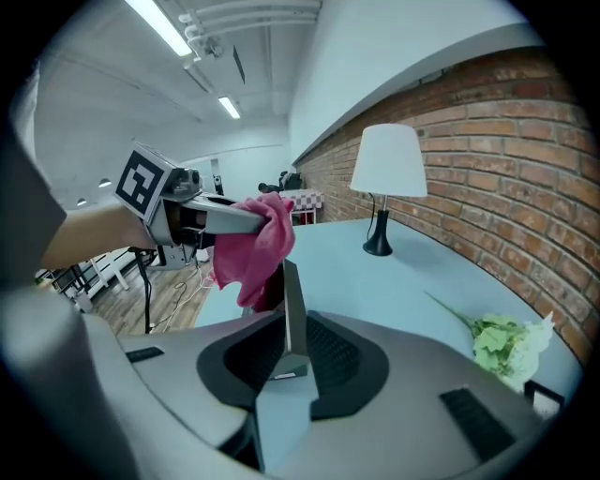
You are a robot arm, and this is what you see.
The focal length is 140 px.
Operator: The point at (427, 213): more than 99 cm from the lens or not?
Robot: No.
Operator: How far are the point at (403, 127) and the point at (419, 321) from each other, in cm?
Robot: 41.2 cm.
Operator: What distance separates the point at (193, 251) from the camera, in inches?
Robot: 6.6 in.
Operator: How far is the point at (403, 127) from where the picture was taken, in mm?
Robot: 229 mm.
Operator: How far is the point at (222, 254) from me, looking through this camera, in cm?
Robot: 17.4 cm.
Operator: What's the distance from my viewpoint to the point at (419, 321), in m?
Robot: 0.193 m.
